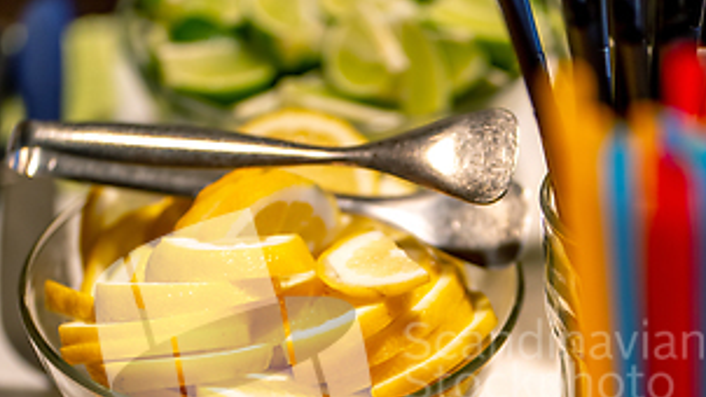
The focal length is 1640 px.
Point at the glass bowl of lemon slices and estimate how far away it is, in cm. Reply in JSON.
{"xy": [260, 314], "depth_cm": 54.5}
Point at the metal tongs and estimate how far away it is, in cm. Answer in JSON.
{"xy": [405, 155], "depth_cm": 59.2}
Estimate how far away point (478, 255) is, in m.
0.61
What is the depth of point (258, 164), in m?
0.59
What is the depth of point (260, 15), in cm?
76.0
